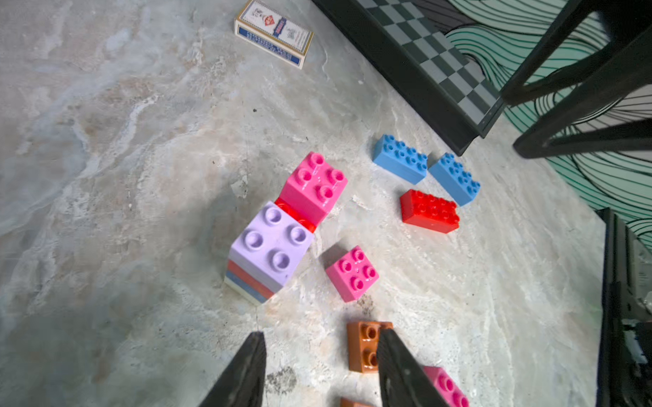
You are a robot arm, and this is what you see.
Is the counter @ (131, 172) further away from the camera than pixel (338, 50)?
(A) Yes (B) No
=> (B) No
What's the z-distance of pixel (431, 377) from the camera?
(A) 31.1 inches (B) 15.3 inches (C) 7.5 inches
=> (C) 7.5 inches
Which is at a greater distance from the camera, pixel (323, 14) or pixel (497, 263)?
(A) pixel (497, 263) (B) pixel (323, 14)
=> (B) pixel (323, 14)
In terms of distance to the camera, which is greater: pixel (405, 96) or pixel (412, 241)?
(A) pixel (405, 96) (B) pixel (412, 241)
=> (A) pixel (405, 96)
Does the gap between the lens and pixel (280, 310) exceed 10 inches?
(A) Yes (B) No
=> (B) No
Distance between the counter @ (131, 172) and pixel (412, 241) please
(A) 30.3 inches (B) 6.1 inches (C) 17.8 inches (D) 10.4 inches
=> (D) 10.4 inches
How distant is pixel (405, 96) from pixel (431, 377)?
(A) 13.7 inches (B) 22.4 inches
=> (A) 13.7 inches
